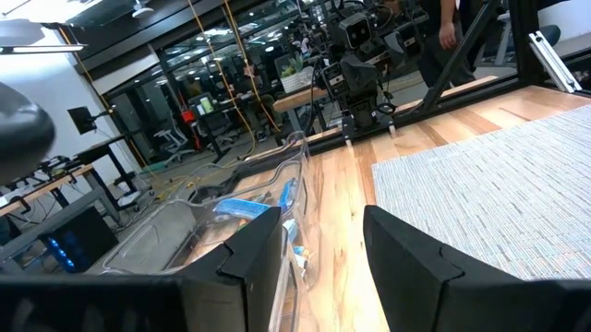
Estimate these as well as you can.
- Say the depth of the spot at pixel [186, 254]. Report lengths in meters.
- approximately 0.52 meters
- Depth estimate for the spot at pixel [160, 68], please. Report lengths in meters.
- approximately 4.51 meters
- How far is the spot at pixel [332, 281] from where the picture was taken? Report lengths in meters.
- approximately 0.33 meters
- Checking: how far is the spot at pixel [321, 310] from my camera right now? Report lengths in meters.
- approximately 0.30 meters
